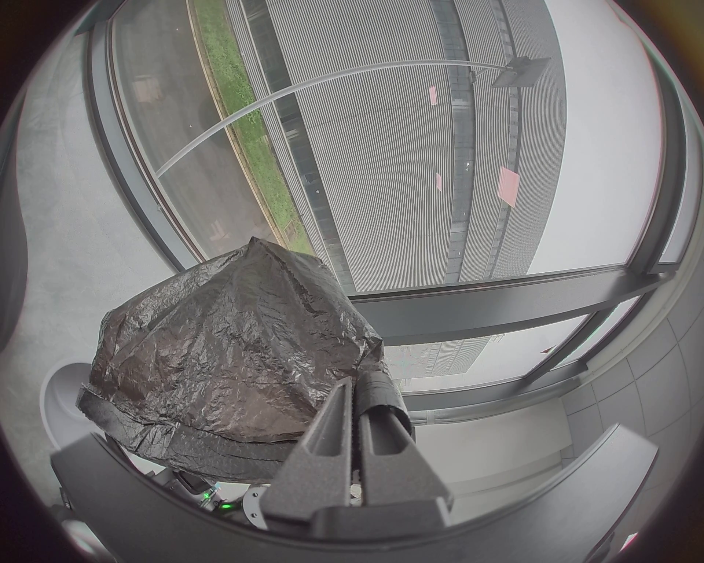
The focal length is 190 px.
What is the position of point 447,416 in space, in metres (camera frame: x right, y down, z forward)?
(1.056, 1.470, 1.684)

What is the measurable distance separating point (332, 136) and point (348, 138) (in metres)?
0.039

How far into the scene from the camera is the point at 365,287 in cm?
66.4

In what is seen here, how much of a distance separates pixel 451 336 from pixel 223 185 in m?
0.788

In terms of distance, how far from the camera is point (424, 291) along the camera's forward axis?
610 mm

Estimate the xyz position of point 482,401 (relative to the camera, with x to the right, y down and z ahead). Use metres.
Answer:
(1.418, 1.282, 1.597)

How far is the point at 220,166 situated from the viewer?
15.35 inches

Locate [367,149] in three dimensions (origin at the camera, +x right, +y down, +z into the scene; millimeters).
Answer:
(41, -334, 416)

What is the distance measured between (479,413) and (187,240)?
9.515 ft

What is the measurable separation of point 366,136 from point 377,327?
0.517 m

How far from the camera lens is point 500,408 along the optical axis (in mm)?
1680

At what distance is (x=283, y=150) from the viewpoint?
17.50 inches

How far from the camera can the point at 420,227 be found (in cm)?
55.5

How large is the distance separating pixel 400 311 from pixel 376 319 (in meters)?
0.083

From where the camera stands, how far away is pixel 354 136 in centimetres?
39.5

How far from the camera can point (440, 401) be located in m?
1.638

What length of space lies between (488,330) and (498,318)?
52mm

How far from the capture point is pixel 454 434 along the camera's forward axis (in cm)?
163.9
